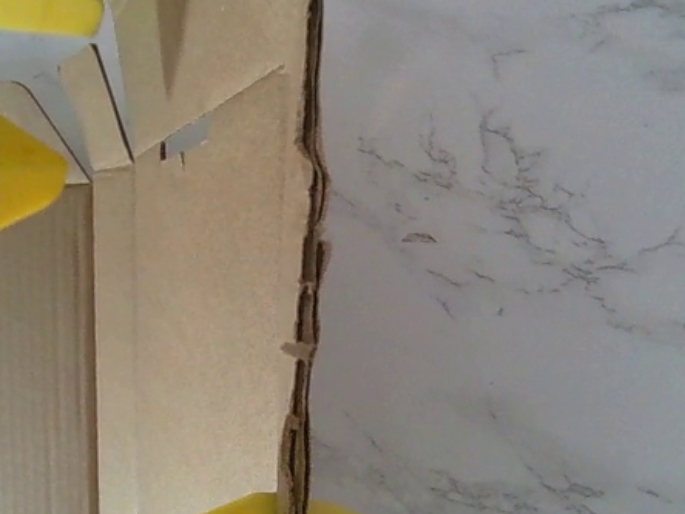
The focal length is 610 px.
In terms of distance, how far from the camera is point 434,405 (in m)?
0.28

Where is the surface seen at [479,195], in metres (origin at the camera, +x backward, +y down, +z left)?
(-0.280, -0.027, -0.060)

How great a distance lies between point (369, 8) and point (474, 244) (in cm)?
12.0

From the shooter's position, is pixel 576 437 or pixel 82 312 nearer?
pixel 576 437

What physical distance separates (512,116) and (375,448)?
162 mm

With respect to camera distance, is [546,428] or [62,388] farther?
[62,388]

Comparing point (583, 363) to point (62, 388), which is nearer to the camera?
point (583, 363)

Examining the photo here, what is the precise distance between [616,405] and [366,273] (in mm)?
121

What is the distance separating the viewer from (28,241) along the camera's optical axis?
0.29 metres

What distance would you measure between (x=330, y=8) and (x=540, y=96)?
105 mm

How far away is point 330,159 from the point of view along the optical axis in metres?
0.29

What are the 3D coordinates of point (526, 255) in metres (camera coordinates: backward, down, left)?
(-0.276, 0.000, -0.080)

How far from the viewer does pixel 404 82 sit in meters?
0.29

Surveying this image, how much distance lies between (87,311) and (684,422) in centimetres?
27.5

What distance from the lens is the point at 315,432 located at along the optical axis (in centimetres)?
28.3

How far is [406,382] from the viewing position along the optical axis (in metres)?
0.28

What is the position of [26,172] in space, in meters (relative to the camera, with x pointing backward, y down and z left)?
(-0.151, -0.022, 0.081)

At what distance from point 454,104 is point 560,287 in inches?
3.71

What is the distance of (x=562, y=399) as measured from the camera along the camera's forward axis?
0.27 metres

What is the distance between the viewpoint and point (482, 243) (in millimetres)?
279

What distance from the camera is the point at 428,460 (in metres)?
0.28
